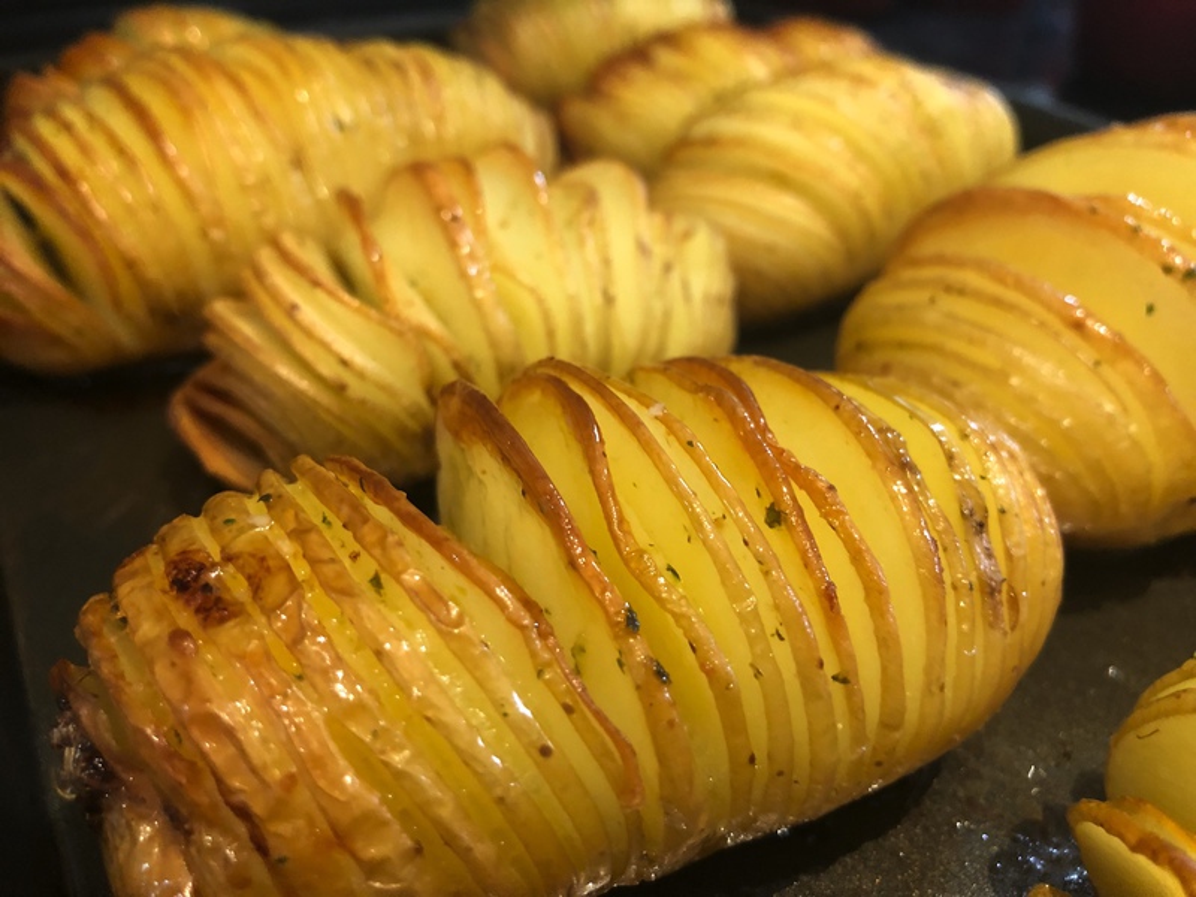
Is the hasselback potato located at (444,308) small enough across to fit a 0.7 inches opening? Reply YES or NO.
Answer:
NO
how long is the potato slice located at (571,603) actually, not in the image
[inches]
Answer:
Roughly 2.0 inches at its longest.
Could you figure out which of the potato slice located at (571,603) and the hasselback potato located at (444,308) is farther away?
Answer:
My answer is the hasselback potato.
